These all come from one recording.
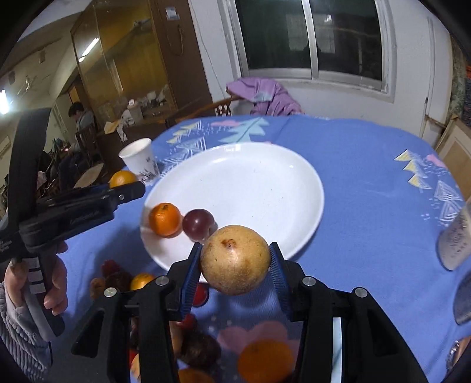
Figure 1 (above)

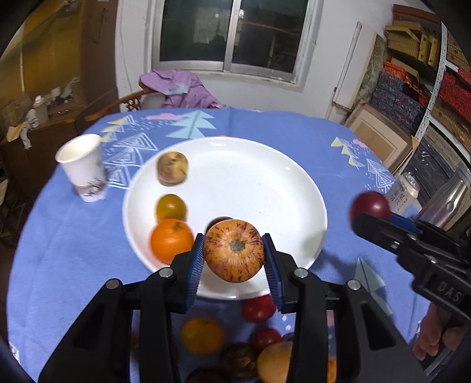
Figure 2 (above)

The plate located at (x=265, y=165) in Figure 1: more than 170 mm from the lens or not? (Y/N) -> Y
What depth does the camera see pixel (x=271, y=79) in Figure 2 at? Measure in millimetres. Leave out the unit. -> 1141
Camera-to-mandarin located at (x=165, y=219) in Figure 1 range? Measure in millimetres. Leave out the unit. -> 216
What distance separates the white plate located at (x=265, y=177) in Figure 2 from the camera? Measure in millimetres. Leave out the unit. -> 285
